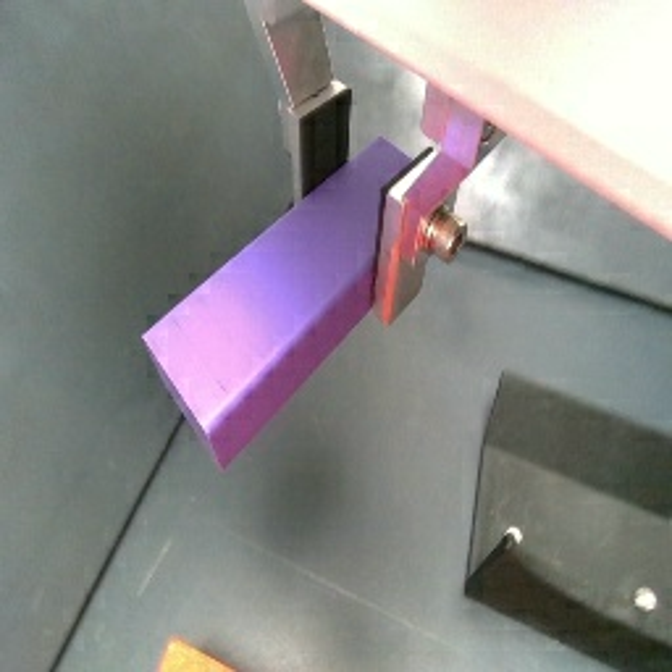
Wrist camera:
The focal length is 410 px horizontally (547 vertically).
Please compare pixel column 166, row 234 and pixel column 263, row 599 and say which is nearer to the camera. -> Pixel column 263, row 599
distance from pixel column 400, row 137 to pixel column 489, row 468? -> About 23.3 cm
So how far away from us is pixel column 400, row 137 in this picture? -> About 37.9 cm
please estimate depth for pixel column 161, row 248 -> About 29.6 cm
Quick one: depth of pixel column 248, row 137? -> About 36.6 cm
